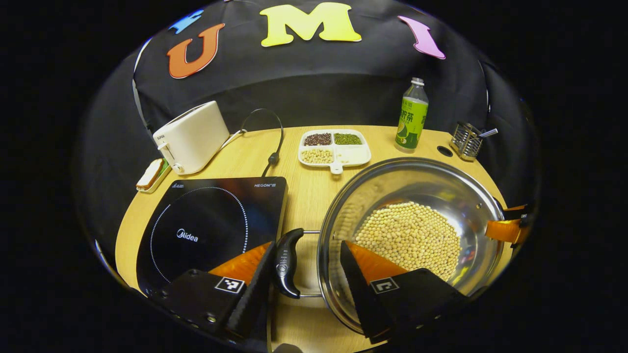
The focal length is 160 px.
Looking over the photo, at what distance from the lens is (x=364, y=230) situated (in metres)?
0.18

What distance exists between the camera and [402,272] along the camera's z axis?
7.6cm

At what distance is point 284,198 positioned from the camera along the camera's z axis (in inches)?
7.96

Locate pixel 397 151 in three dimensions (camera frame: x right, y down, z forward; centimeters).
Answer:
(20.2, -7.5, 33.2)

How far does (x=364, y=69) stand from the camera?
14.96 inches

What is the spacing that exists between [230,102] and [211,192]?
1.450ft

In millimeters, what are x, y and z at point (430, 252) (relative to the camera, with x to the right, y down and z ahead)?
(151, 107, 137)

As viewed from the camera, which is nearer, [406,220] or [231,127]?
[406,220]

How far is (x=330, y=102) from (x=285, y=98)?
153 mm

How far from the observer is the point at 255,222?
0.556 feet

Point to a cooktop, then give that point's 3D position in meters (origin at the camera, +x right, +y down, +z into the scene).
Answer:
(211, 231), at (-0.126, 0.075, 0.157)

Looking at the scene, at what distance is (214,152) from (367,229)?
43.5 cm

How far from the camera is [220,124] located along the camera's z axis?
0.40m

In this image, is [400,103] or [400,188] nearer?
[400,188]

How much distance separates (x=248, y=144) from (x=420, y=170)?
424mm

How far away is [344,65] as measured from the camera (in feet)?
1.23

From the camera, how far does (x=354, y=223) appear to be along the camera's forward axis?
17.8cm
